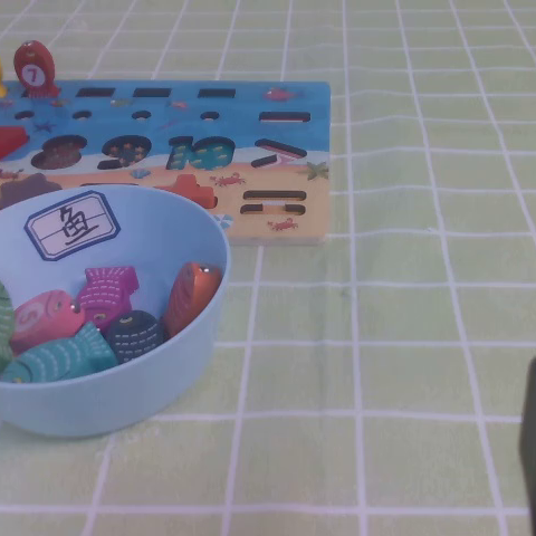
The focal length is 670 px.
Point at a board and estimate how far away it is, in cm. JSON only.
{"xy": [303, 134], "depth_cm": 42.8}
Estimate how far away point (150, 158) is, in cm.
40.8
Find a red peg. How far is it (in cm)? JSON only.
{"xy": [35, 68], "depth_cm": 46.1}
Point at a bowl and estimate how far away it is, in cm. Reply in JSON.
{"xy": [113, 396], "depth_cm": 23.7}
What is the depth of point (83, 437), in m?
0.262
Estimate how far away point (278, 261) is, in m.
0.340
